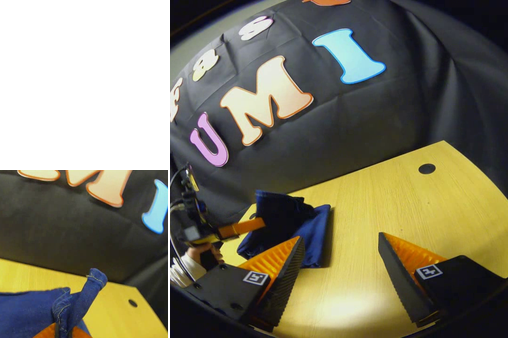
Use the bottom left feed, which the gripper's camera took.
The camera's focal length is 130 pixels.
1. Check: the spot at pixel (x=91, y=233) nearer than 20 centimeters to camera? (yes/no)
no
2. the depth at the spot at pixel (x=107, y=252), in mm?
488
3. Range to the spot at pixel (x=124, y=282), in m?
0.602
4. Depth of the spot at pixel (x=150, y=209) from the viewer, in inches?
17.4
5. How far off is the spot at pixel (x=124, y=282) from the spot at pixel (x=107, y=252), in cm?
22.9
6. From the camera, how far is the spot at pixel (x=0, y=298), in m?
0.229
